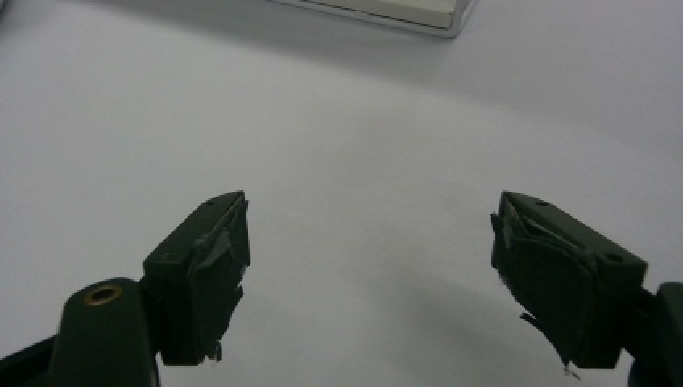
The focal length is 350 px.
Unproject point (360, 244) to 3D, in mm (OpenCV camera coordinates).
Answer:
(8, 22, 150)

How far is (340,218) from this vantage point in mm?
157

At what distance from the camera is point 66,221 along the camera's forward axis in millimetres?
172

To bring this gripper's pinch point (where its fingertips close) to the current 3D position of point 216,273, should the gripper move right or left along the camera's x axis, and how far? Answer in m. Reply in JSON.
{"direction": "left", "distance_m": 0.036}

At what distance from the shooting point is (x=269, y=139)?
18.4 centimetres

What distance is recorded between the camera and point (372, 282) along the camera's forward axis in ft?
0.463

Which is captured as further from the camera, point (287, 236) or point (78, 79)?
point (78, 79)

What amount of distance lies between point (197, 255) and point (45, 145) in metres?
0.196

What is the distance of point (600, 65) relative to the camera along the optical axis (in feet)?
0.609

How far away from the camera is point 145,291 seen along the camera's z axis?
0.216ft

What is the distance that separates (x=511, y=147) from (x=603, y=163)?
0.039 metres

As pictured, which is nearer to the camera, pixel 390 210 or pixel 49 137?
pixel 390 210

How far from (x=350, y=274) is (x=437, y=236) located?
40mm

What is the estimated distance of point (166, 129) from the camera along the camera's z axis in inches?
7.71

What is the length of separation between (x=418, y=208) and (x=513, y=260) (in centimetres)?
6.9

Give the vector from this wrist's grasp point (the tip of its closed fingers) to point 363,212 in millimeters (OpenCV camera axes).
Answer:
(1, 2, 45)

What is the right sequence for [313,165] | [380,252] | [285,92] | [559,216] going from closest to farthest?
[559,216], [380,252], [313,165], [285,92]

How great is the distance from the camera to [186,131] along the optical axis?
0.194 metres

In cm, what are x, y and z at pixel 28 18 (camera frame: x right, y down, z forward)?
(-24.1, -13.5, 27.0)

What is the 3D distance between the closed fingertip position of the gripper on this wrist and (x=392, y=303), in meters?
0.045

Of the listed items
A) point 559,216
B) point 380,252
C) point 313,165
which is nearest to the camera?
point 559,216

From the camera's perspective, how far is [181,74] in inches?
8.58

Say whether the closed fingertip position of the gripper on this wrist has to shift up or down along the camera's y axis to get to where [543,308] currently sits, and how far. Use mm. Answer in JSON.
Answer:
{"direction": "down", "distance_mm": 20}

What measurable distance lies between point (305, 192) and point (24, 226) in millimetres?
141

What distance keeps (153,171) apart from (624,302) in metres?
0.193

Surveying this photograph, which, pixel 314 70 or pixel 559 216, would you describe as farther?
pixel 314 70

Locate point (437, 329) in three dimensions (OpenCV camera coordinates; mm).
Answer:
(36, 51, 130)
